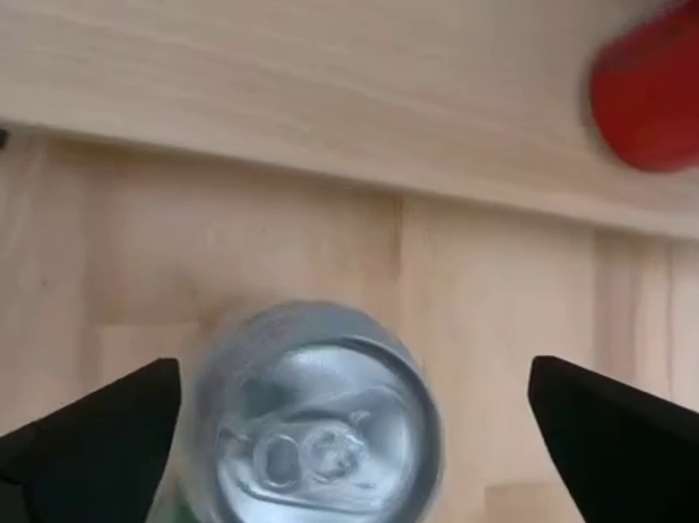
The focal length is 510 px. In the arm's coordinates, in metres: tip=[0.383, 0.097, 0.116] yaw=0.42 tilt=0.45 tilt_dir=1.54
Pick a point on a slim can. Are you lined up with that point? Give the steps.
Slim can: at (310, 435)
Going straight down, the gripper lands at: (362, 374)
Error right in the picture ≈ -0.012 m
Error up in the picture ≈ -0.011 m
Picture right, in the arm's axes = (cos(yaw), sin(yaw)) = (cos(0.42), sin(0.42)) = (0.913, 0.408)
Picture up, in the arm's axes = (-sin(yaw), cos(yaw)) = (-0.408, 0.913)
Move = error right × picture right + error up × picture up = -0.012 × (0.913, 0.408) + (-0.011) × (-0.408, 0.913) = (-0.006, -0.015) m
Goal = tip + move = (0.383, 0.097) + (-0.006, -0.015) = (0.377, 0.082) m
Distance to move = √((-0.006)² + (-0.015)²) = 0.016 m
Lined up (within 0.02 m)? 0.016 < 0.02, so yes
